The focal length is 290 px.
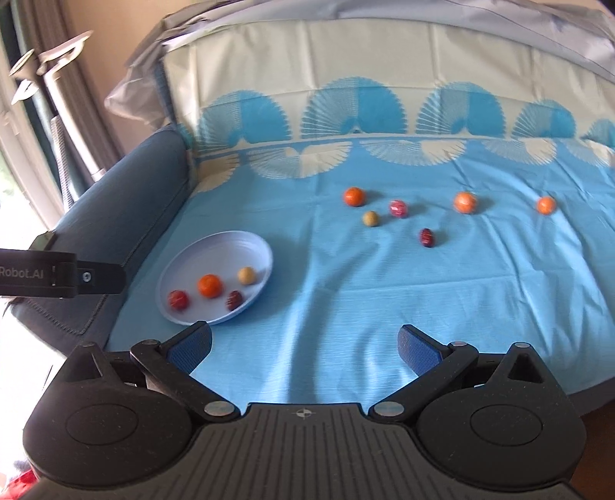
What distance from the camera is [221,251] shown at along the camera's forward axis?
0.491 m

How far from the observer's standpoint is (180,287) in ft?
1.460

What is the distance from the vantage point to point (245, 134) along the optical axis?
0.711m

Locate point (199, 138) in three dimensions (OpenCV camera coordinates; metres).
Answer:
(-0.293, -0.331, 0.713)

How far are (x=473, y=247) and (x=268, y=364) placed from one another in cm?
34.3

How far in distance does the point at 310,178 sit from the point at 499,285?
0.445m

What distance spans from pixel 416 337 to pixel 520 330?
278mm

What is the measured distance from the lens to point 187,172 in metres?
0.715

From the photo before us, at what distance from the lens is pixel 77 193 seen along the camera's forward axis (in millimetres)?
758

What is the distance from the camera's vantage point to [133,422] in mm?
46

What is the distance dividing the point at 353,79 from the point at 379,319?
0.582 metres

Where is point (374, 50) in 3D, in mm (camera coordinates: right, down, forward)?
(168, -508, 559)

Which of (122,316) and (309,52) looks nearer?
(122,316)

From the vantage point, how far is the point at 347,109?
65.5cm

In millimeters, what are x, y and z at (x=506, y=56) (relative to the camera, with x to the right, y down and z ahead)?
(536, -538, 482)

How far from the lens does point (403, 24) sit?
1.651ft

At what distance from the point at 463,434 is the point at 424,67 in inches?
30.52

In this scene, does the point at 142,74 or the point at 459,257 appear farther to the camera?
the point at 142,74

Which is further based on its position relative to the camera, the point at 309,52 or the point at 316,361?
the point at 309,52

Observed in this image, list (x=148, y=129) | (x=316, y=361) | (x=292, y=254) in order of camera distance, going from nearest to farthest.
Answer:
(x=316, y=361) → (x=292, y=254) → (x=148, y=129)

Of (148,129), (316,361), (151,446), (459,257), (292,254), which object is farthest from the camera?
(148,129)

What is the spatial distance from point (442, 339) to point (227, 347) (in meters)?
0.272

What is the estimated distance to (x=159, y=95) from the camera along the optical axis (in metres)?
0.670
